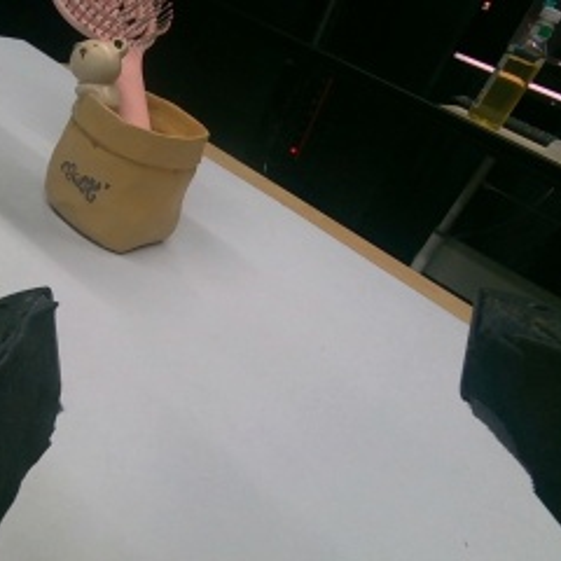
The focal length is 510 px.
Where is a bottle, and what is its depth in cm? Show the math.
Location: (524, 54)
Endpoints: (502, 56), (534, 76)
Apparent span = √((534 - 502)² + (76 - 56)²) = 38 px
Real span ≈ 7.9 cm
Distance = focal length × real span / apparent span = 510 × 7.9 / 38 = 106.0 cm
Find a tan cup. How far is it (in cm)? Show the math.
Location: (122, 167)
Endpoints: (56, 145), (183, 191)
Apparent span = √((183 - 56)² + (191 - 145)²) = 135 px
Real span ≈ 7.8 cm
Distance = focal length × real span / apparent span = 510 × 7.8 / 135 = 29.5 cm
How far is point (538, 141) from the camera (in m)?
1.168
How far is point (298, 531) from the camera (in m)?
0.186
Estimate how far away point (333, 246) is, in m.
0.428
